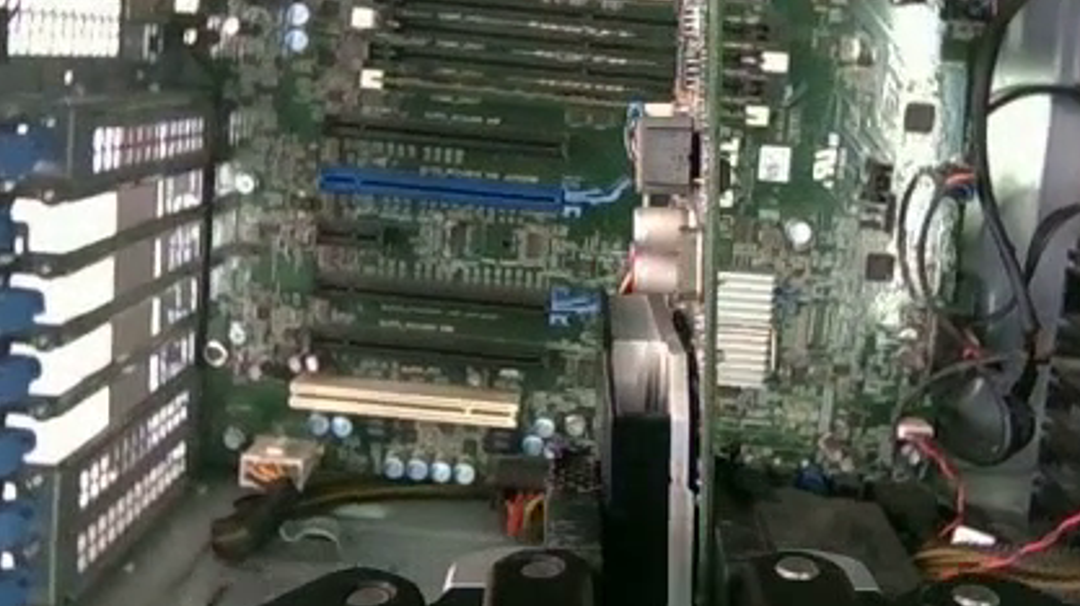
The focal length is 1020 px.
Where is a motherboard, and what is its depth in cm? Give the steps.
Pixel: (477, 76)
Edge pixels: (217, 25), (961, 104)
Apparent size = √((961 − 217)² + (104 − 25)²) = 748 px
Actual size ≈ 27.6 cm
Distance = focal length × actual size ÷ apparent size = 1020 × 27.6 ÷ 748 = 37.6 cm
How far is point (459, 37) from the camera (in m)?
0.377
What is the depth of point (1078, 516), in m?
0.303
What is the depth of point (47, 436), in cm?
28.4
